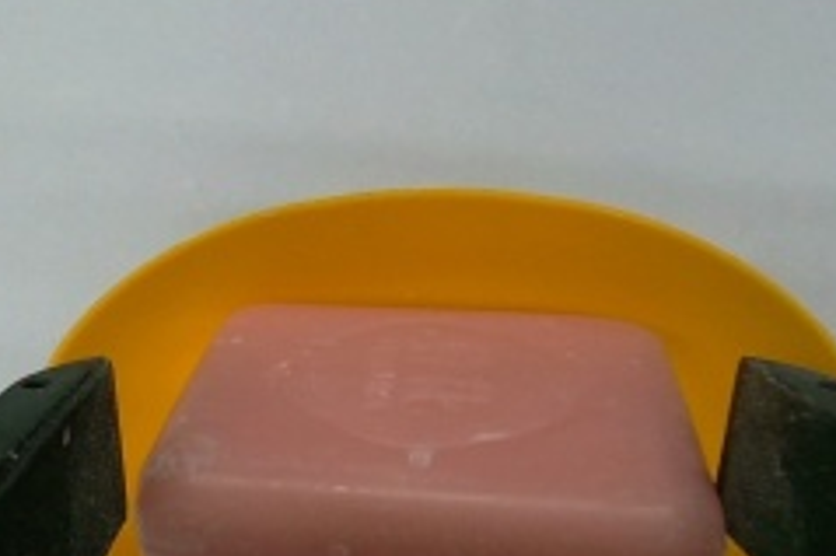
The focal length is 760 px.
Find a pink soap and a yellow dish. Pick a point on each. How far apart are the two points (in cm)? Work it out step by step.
Pink soap: at (424, 466), depth ≈ 8.6 cm
Yellow dish: at (463, 250), depth ≈ 13.4 cm
Offset in the image plane ≈ 3.4 cm
Depth offset = 13.4 - 8.6 = 4.8 cm
Total distance = sqrt(offset in the image plane^2 + depth offset^2) = sqrt(3.4^2 + 4.8^2) = 5.9 cm
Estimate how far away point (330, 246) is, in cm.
13.4
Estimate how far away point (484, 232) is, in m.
0.131
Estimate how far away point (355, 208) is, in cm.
13.0
